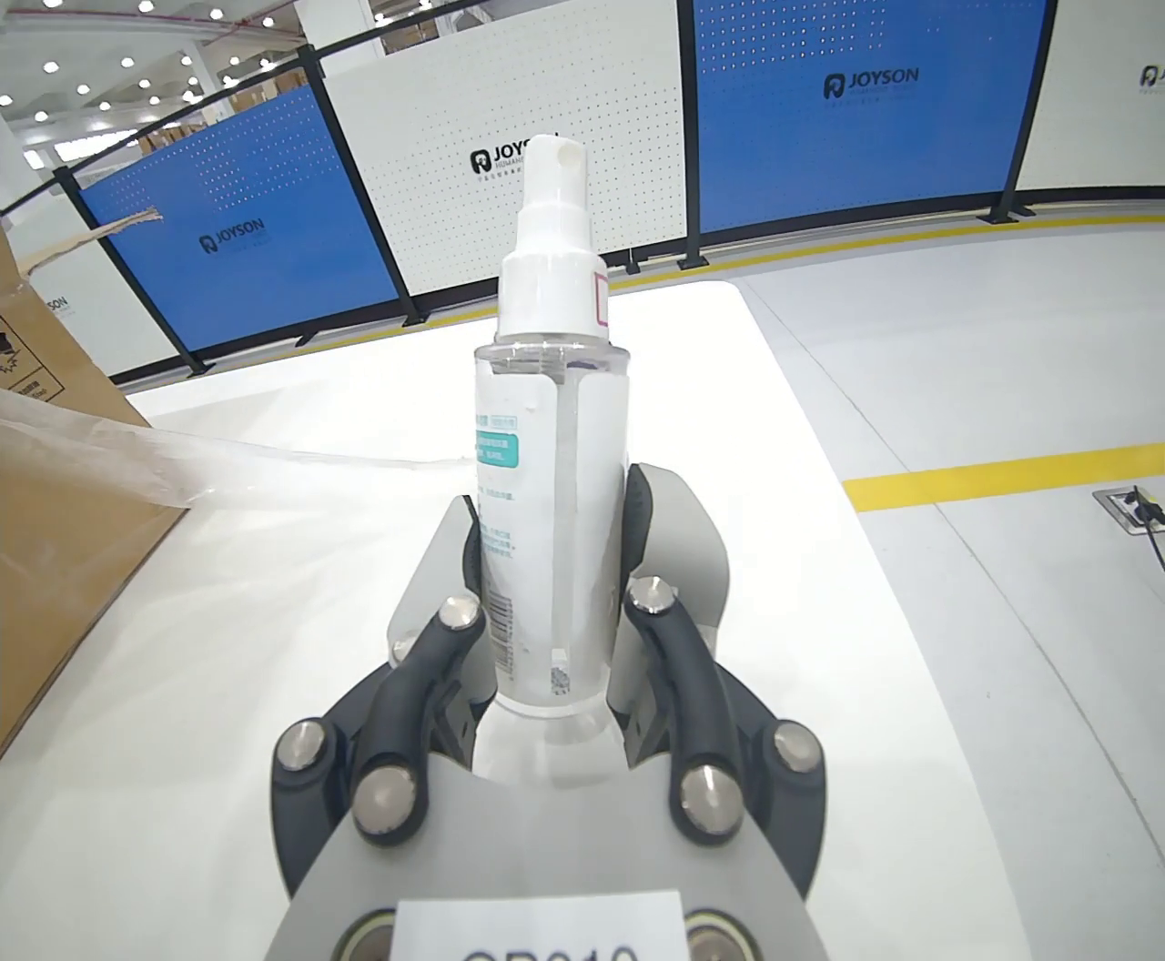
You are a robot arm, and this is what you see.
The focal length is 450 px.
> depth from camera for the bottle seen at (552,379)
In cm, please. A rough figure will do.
roughly 9 cm
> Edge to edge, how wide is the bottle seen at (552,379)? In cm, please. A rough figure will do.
roughly 3 cm
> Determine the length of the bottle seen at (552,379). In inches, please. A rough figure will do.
roughly 5 in
